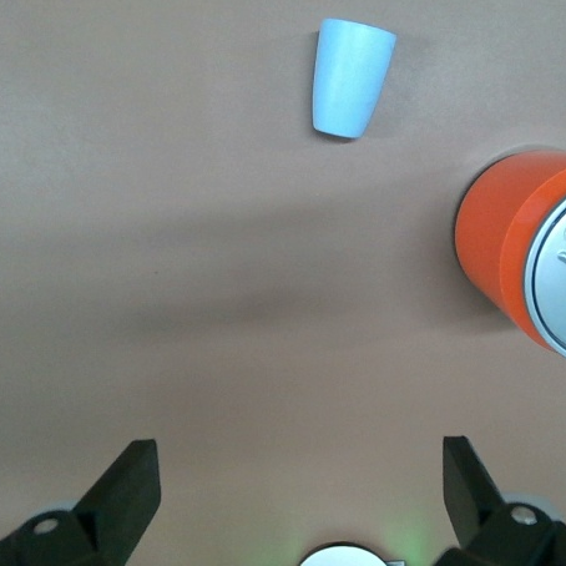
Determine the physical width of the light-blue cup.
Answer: 71 millimeters
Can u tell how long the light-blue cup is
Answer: Best guess, 108 millimeters.
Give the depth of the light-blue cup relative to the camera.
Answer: 471 millimeters from the camera.
